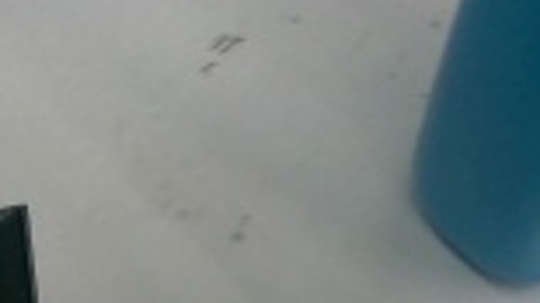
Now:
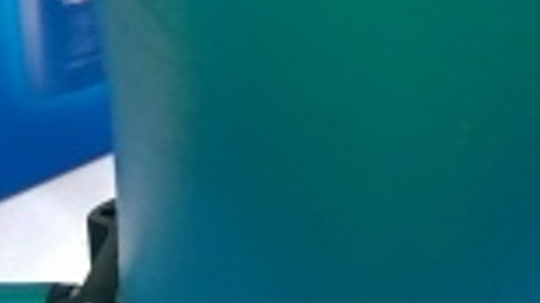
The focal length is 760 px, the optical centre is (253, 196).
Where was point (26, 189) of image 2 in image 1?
out of view
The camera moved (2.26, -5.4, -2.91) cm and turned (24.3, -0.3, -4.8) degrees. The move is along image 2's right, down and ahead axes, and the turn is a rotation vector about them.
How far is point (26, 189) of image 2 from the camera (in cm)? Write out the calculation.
In image 1: out of view, so can't triangulate
Depth by eye ≈ 39.1 cm
